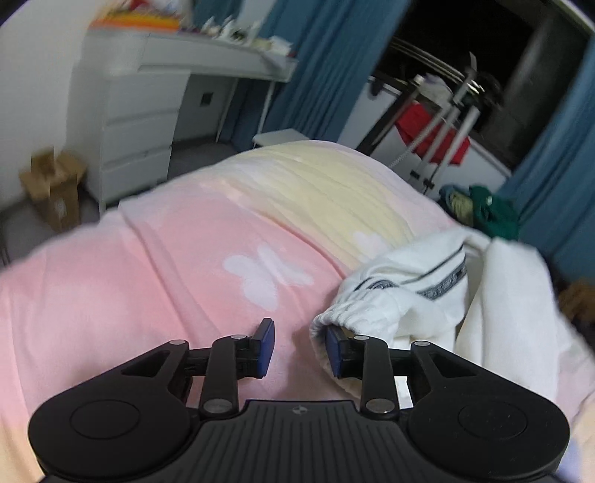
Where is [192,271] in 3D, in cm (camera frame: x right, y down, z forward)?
(-8.2, 1.1, 20.1)

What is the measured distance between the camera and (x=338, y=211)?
1.211 ft

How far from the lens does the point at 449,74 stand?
1.60 metres

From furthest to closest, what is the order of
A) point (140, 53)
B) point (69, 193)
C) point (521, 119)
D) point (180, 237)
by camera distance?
point (521, 119), point (69, 193), point (140, 53), point (180, 237)

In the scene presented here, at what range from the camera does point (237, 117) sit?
1826 millimetres

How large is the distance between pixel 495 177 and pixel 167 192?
184.9 centimetres

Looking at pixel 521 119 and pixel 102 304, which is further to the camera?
pixel 521 119

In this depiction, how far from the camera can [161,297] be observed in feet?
0.57

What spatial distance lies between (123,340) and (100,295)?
0.04 metres

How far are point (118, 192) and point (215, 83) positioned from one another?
1.07 m

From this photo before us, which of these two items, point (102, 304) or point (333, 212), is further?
point (333, 212)

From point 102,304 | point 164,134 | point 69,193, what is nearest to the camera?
point 102,304

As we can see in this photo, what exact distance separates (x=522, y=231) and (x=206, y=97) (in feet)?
7.44

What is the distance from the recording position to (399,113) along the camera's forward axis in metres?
0.84

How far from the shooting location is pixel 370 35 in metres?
1.26

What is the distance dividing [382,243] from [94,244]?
1.069 ft

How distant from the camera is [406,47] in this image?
1562 mm

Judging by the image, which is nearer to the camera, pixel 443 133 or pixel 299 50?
pixel 443 133

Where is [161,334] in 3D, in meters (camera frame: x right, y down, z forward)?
(-0.088, 0.050, 0.155)

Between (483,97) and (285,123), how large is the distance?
4.224 ft

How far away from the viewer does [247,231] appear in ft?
0.87

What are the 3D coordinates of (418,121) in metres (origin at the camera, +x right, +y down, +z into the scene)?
(0.560, -0.642, 1.130)

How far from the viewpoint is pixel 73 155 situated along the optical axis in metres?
0.84
